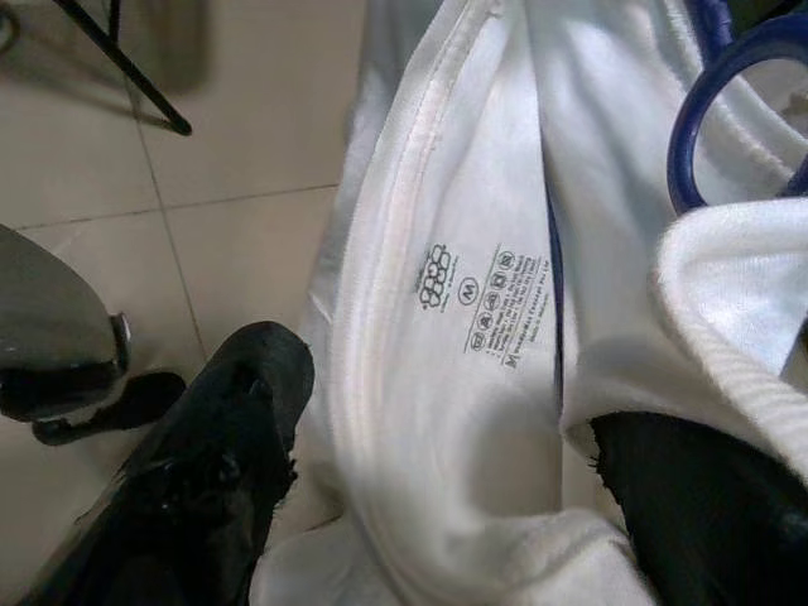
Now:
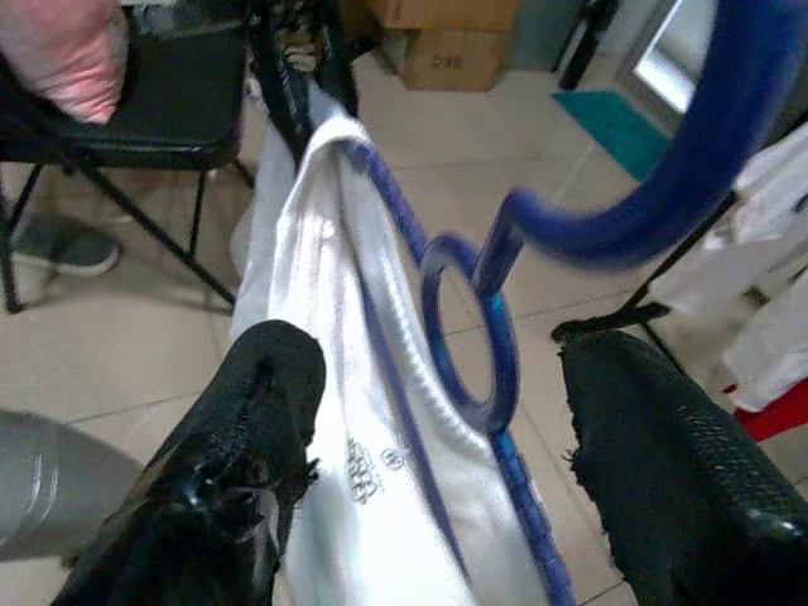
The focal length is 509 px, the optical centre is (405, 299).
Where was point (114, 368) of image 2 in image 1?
[22, 176]
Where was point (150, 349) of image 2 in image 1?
[67, 157]
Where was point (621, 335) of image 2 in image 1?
on the gripper
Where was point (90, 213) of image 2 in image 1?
out of view
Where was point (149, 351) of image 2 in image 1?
[66, 160]
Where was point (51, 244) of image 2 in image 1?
out of view
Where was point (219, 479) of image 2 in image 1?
on the gripper
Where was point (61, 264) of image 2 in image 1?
out of view
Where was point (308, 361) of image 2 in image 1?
on the gripper
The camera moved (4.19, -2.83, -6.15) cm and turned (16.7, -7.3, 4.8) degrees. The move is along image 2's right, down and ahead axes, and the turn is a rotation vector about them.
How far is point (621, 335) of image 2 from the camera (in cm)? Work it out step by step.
Match in image 1: it moves with the camera, so can't triangulate
Depth by eye: about 9.2 cm
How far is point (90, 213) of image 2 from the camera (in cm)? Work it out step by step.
Match in image 1: out of view, so can't triangulate
Depth by eye: about 106.2 cm
